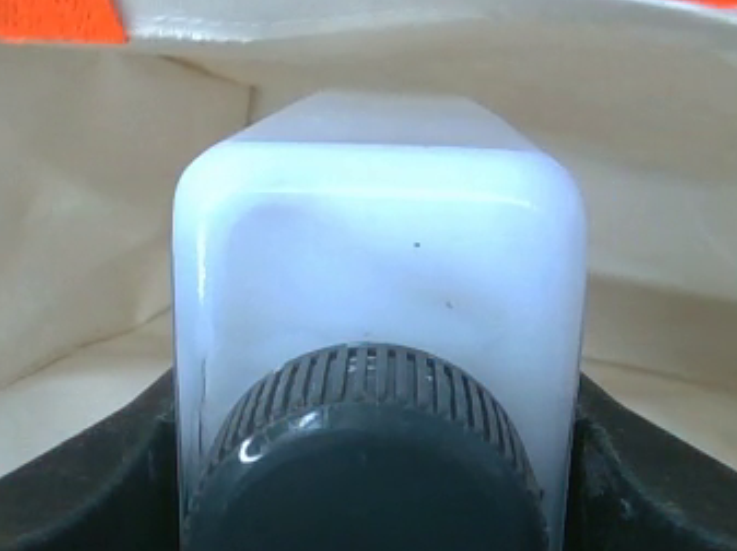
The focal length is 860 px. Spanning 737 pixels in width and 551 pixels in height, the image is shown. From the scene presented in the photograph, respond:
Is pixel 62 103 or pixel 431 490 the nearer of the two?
pixel 431 490

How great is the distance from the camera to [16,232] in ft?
0.94

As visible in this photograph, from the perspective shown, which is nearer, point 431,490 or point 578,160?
point 431,490

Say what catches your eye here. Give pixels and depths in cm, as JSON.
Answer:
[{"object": "white bottle", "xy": [379, 232], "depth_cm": 9.4}]

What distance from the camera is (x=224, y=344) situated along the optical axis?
97mm

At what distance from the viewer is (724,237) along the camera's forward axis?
367 mm

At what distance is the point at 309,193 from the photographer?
94 mm

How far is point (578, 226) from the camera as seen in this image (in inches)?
3.71

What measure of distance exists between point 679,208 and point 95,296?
0.809 ft

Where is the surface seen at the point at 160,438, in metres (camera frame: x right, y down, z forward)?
(-0.025, 0.019, 0.102)

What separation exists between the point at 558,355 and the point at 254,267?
0.116 feet

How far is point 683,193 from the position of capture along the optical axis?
1.217 ft

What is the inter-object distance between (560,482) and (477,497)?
0.03 meters

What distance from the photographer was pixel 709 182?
0.37m

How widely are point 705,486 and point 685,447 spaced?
0.53 inches

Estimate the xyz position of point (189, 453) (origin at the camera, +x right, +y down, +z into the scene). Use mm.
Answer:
(-21, 21, 103)

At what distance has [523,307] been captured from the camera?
9.4 cm
